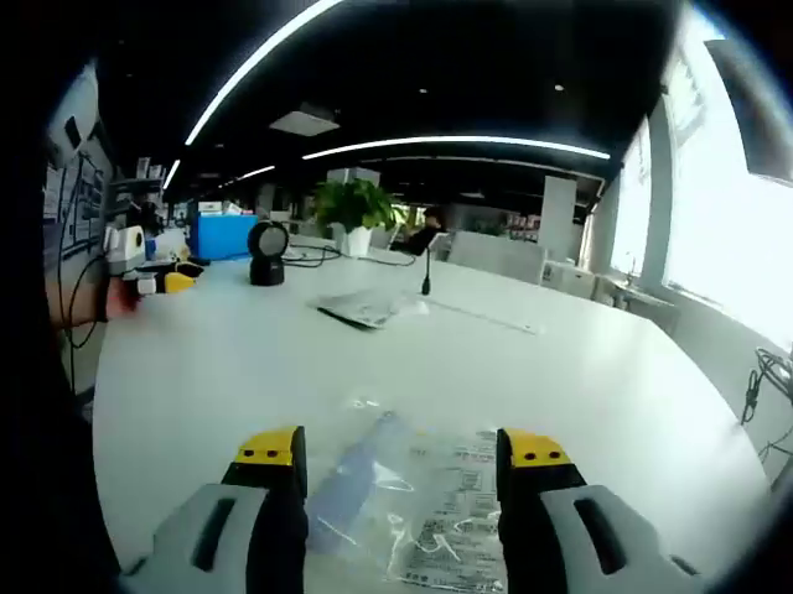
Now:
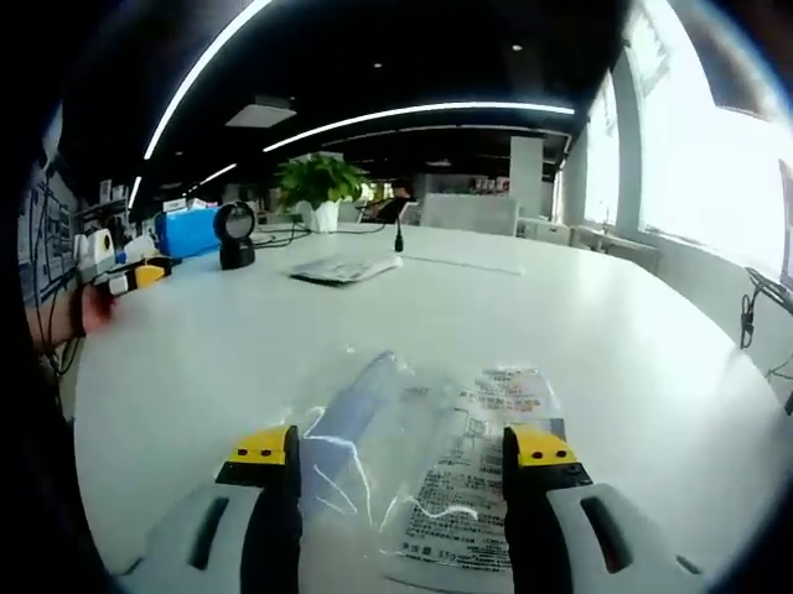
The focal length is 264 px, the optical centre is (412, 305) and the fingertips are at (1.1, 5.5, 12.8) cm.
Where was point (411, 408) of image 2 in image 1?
[414, 469]
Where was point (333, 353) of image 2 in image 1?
[347, 402]
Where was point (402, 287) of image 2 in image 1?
[423, 339]
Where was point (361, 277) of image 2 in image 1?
[385, 324]
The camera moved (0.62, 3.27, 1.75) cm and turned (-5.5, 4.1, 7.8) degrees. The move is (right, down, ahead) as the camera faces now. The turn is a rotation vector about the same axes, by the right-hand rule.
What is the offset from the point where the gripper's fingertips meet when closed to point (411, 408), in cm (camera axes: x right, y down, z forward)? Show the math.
Same point in image 1: (414, 469)
Lens distortion: too large to triangulate
Estimated depth ≈ 13.6 cm
Right of the camera ≈ 0.0 cm
Down from the camera ≈ 5.6 cm
From the fingertips = (right, down, depth) − fingertips = (0.0, 5.6, 13.6) − (1.1, 5.5, 12.8) = (-1.1, 0.1, 0.8) cm
Would the fingertips close on that exact spot? maybe
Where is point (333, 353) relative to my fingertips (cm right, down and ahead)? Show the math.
Same point in image 1: (347, 402)
Lens distortion: too large to triangulate
Estimated depth ≈ 19.7 cm
Right of the camera ≈ -6.1 cm
Down from the camera ≈ 3.7 cm
From the fingertips = (right, down, depth) − fingertips = (-6.1, 3.7, 19.7) − (1.1, 5.5, 12.8) = (-7.2, -1.8, 6.9) cm
Would the fingertips close on that exact spot? no
